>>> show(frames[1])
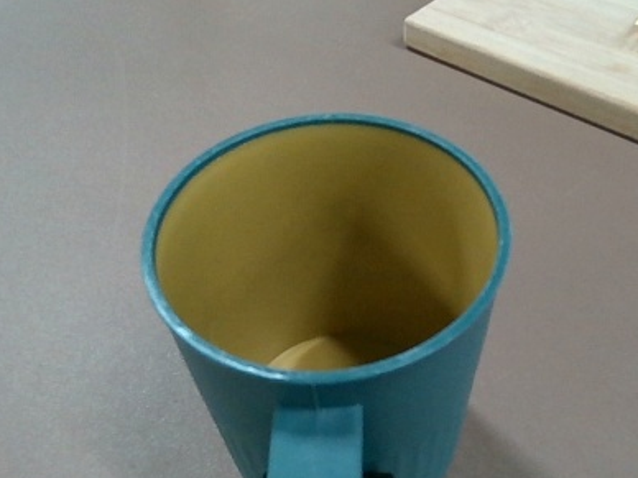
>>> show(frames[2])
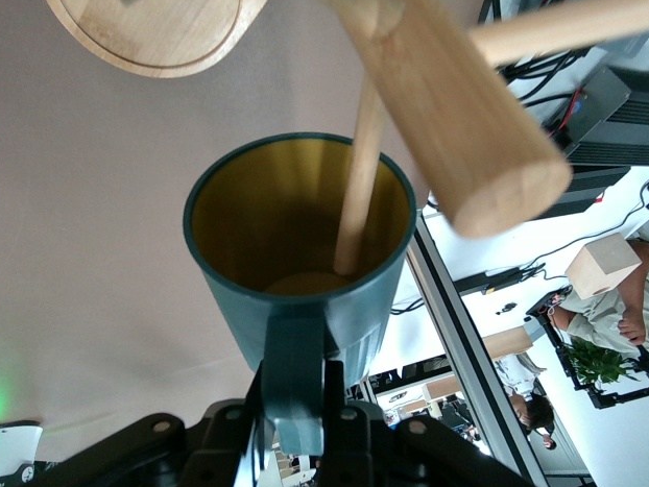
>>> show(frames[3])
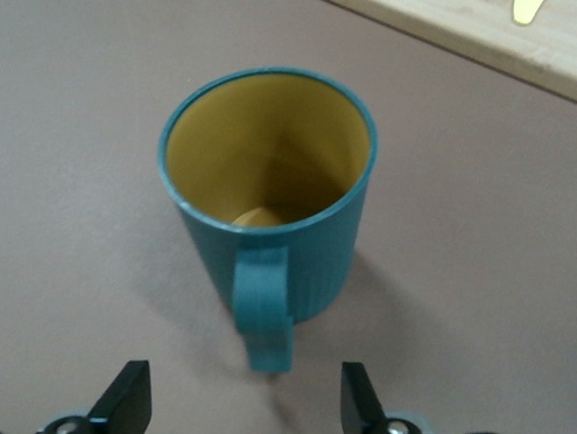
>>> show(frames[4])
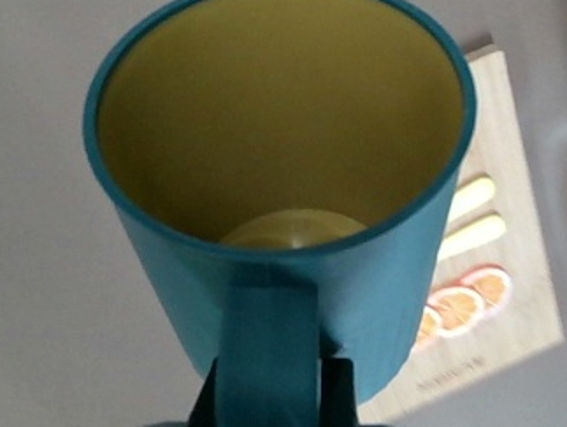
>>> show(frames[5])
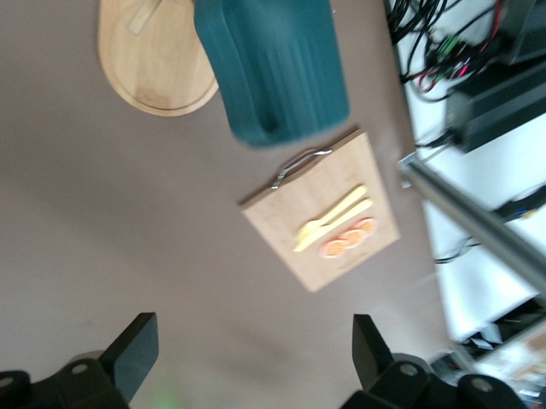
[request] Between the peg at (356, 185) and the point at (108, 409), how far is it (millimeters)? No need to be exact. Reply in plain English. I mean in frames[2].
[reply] Straight line: 1205mm.
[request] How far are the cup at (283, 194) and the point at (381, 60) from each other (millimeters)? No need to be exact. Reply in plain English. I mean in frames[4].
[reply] Close to 64mm.
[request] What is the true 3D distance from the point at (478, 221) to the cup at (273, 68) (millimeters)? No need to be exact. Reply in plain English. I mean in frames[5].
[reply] ~461mm
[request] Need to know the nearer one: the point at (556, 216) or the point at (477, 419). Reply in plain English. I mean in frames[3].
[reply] The point at (477, 419), by the look of it.
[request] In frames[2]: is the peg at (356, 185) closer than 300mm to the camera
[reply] Yes
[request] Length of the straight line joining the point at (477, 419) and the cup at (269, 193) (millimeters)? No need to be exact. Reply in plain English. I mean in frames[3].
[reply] approx 151mm
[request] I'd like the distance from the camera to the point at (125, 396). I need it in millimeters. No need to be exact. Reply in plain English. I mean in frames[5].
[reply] 118mm.
